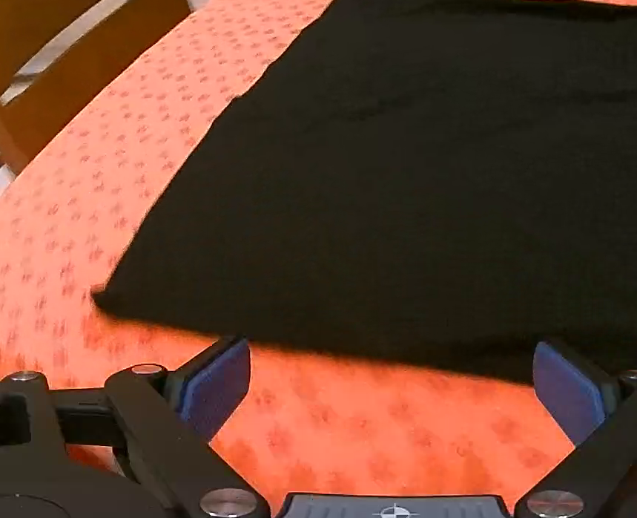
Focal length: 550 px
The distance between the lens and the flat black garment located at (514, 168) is 11.9in.
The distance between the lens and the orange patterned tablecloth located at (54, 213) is 14.5in.
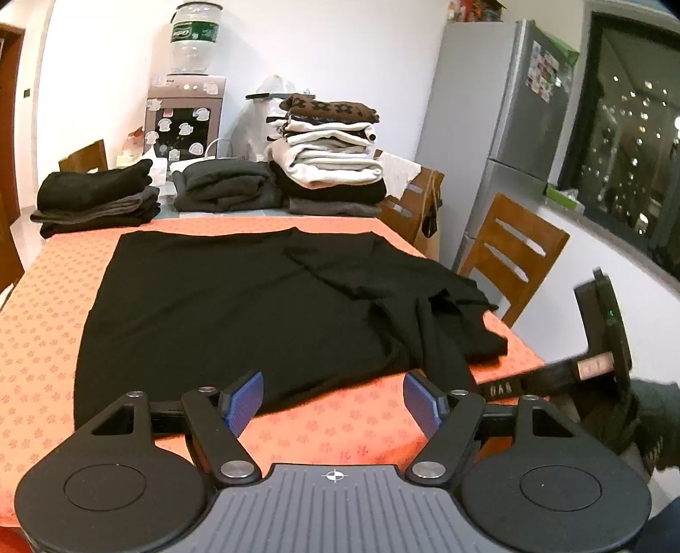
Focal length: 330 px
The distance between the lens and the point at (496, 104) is 45.8in.
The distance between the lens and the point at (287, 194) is 30.0in.
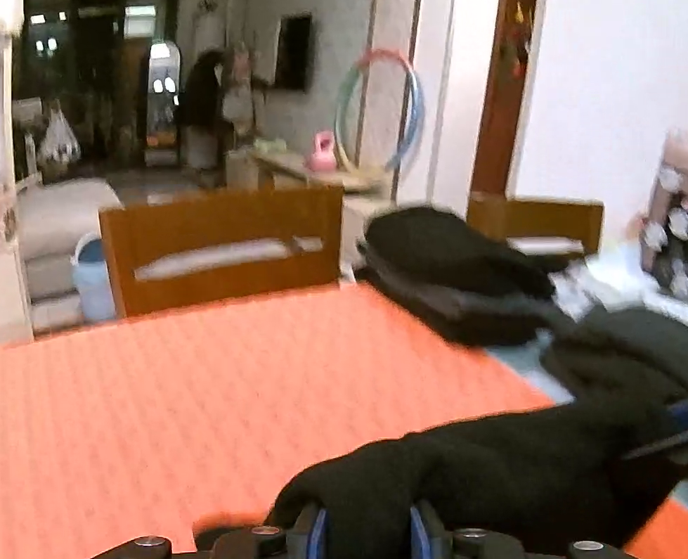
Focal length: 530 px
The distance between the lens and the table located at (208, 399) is 19.7in.
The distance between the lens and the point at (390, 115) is 126.6in.
